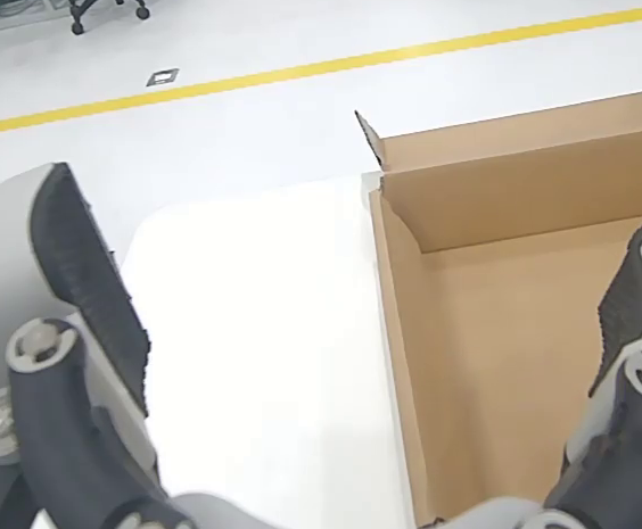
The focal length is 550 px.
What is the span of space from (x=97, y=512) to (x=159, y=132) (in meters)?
2.02

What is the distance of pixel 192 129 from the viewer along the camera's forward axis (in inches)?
75.27

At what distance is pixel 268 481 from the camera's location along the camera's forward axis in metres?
0.33

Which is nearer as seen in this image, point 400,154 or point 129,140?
point 400,154

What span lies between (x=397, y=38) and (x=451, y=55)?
269mm

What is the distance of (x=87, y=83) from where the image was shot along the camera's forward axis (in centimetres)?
234.4

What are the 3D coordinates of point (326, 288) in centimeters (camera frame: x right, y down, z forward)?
(0.4, 1.7, 41.2)

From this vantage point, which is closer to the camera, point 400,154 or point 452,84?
point 400,154

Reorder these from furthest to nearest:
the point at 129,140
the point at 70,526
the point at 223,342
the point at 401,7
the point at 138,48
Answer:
the point at 138,48, the point at 401,7, the point at 129,140, the point at 223,342, the point at 70,526

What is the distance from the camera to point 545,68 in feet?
5.66

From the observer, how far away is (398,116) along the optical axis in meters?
1.72

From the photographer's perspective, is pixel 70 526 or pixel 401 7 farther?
pixel 401 7

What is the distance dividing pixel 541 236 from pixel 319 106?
1.56m

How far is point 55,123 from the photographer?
7.038 ft

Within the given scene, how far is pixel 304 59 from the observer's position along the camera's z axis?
6.864ft

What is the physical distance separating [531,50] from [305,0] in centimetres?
117.2

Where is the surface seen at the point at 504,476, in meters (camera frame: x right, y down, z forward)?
(0.093, 0.107, 0.285)

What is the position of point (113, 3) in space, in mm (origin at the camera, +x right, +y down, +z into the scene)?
(-1202, -1490, 2995)

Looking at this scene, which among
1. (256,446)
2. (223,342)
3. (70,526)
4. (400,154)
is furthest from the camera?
(400,154)

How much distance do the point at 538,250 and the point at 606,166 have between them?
0.247 feet

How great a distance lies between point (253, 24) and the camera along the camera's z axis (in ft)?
7.94

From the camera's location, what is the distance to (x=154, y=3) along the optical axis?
2.83 meters

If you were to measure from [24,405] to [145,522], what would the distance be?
26mm
